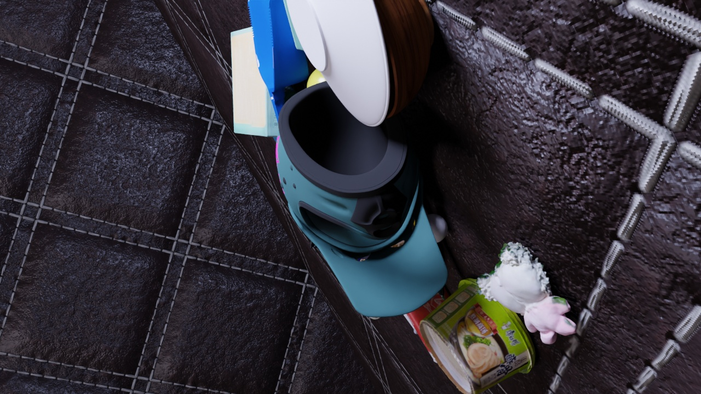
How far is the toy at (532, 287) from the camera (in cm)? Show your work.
Edges: (496, 265), (576, 328)
Physical size ≈ 10.9 cm
Size in the image = √((576 − 496)² + (328 − 265)²) = 102 px
Focal length ≈ 500 px
Depth = focal length × physical size ÷ size in the image = 500 × 10.9 ÷ 102 = 53.4 cm
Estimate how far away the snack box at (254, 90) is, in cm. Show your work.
Edges: (250, 27), (254, 135)
Physical size ≈ 20.0 cm
Size in the image = √((254 − 250)² + (135 − 27)²) = 108 px
Depth = focal length × physical size ÷ size in the image = 500 × 20.0 ÷ 108 = 92.6 cm
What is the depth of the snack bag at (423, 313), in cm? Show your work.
Edges: (405, 314), (437, 362)
Physical size ≈ 9.6 cm
Size in the image = √((437 − 405)² + (362 − 314)²) = 58 px
Depth = focal length × physical size ÷ size in the image = 500 × 9.6 ÷ 58 = 82.8 cm
